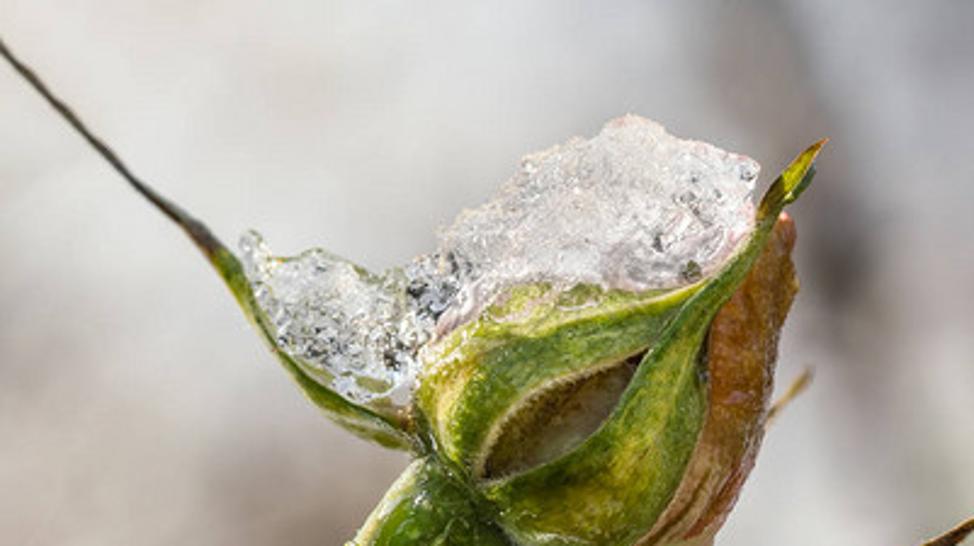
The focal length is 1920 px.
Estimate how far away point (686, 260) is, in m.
0.079
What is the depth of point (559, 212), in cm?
8.1
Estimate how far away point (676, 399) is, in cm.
7.9
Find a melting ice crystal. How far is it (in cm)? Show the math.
Position in the image: (513, 243)
Edges: (275, 340), (756, 166)
Span in pixels = sqrt((756 - 275)^2 + (340 - 166)^2) = 512 px
True span ≈ 2.2 cm
Depth = focal length * true span / span in pixels = 1920 * 2.2 / 512 = 8.2 cm
